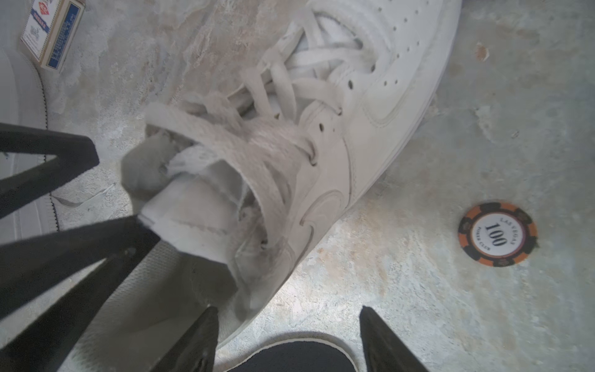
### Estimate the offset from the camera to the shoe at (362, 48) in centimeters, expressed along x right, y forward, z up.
(3.9, 10.9, 7.2)

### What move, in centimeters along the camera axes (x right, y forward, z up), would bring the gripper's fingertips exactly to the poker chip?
(13.8, 4.3, 3.2)

